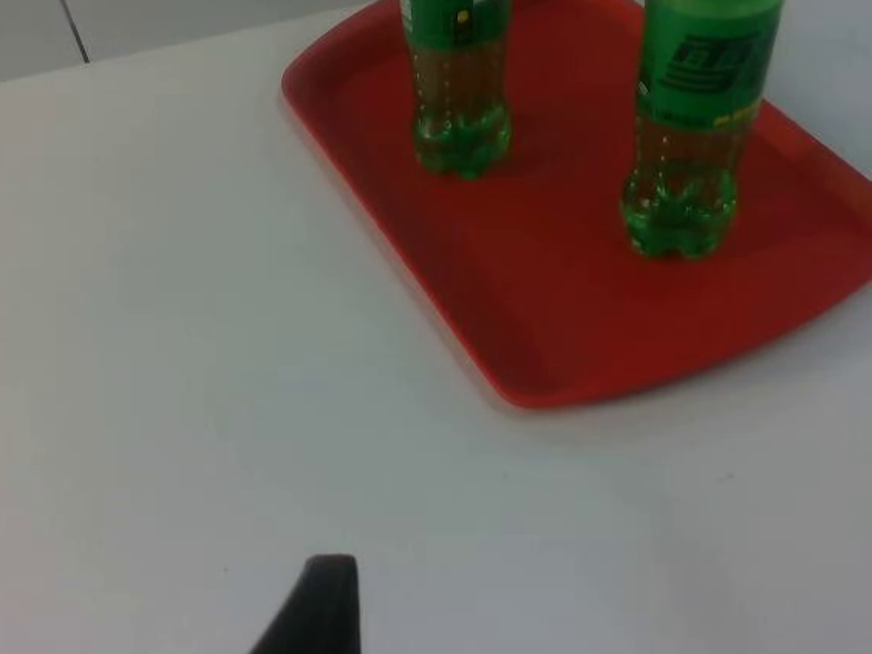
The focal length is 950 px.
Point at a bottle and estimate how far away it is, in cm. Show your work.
Position in the image: (711, 20)
Endpoints: (638, 104), (754, 117)
Size in the image = √((754 - 638)² + (117 - 104)²) = 117 px
Actual size ≈ 5.5 cm
Distance = focal length × actual size / size in the image = 950 × 5.5 / 117 = 44.7 cm
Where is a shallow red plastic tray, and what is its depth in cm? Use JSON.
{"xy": [520, 252], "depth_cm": 54.7}
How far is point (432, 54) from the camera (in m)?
0.520
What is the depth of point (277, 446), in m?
0.479
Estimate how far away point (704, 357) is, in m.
0.471
